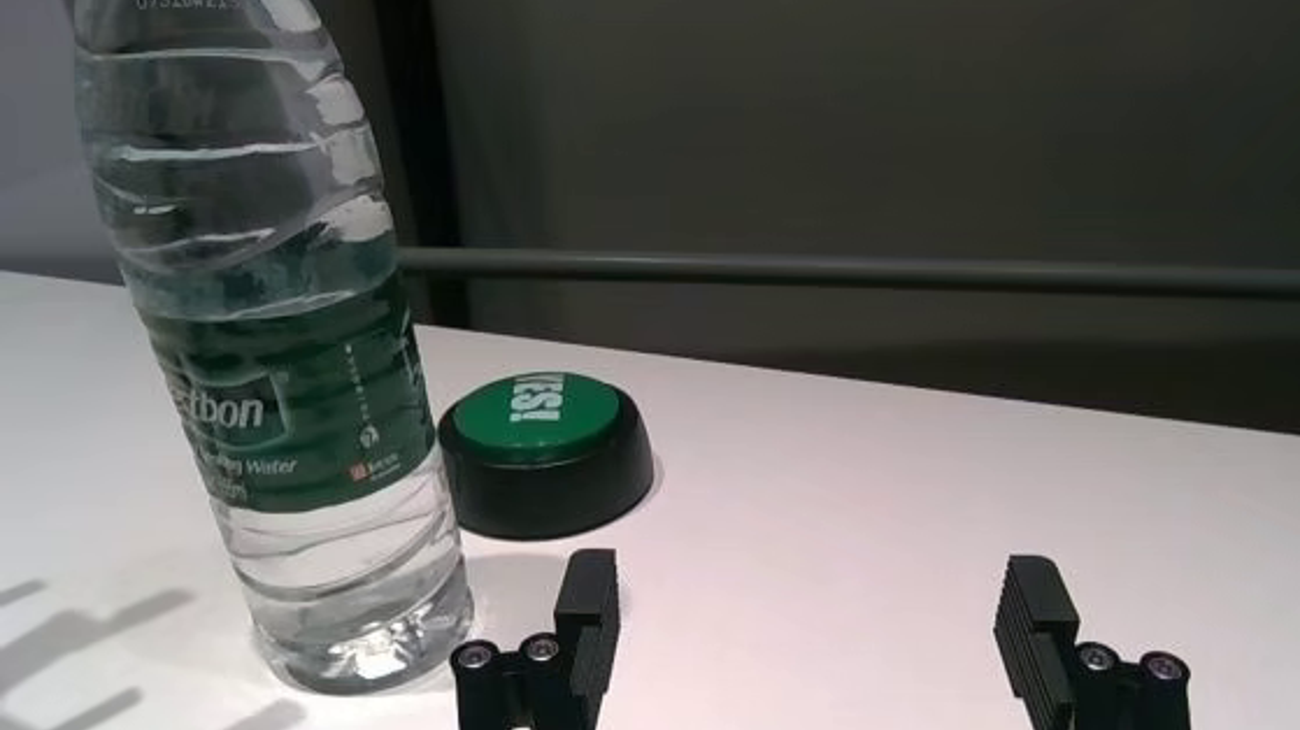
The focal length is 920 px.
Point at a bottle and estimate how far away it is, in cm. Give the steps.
Location: (229, 152)
Endpoints: (143, 316), (393, 254)
Apparent size = sqrt((393 - 143)^2 + (316 - 254)^2) = 258 px
Physical size: about 5.6 cm
Depth = focal length * physical size / apparent size = 920 * 5.6 / 258 = 20.0 cm
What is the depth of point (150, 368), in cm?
45.9
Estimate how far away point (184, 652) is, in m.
0.28
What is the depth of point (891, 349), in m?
0.94
